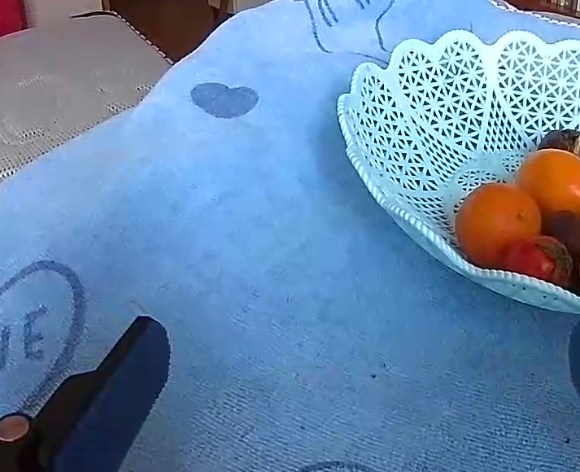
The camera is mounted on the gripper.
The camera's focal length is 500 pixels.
Guess how far point 440,299 is from the lens. Answer in cm. No need to be exact.
Answer: That's 20 centimetres.
What's the depth of point 416,468 in this frame (cm)? No need to be exact.
Answer: Somewhere near 15 centimetres.
What distance is point 337,275 from the camera at (cm)? No need to be exact.
Answer: It's about 21 centimetres away.
closer one? point 228,382 / point 160,177
Answer: Should be point 228,382.
